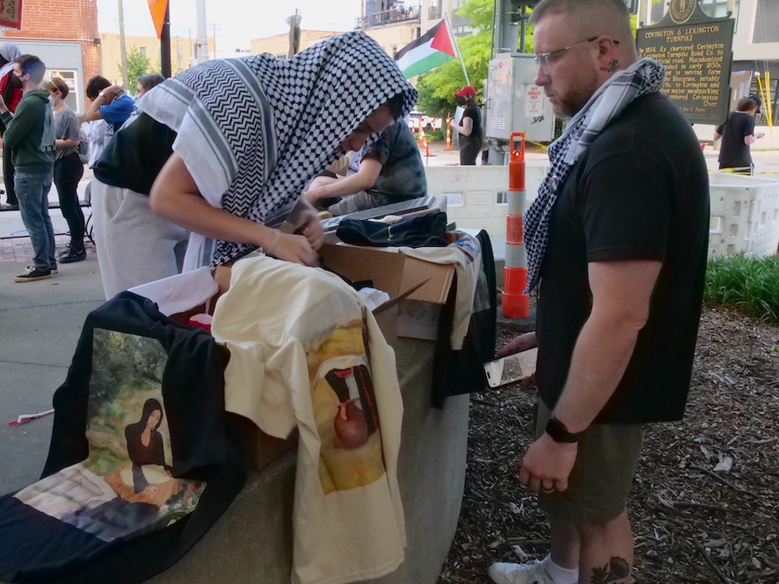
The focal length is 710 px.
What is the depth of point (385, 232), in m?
2.490
